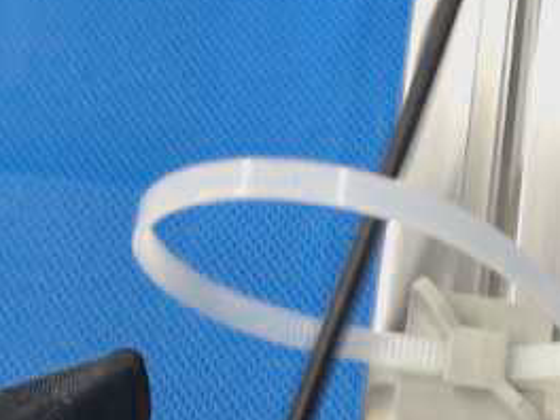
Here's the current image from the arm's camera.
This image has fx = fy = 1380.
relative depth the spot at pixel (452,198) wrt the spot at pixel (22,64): -0.047 meters
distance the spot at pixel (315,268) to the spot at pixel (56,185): 0.046 meters
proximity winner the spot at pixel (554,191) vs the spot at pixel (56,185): the spot at pixel (554,191)
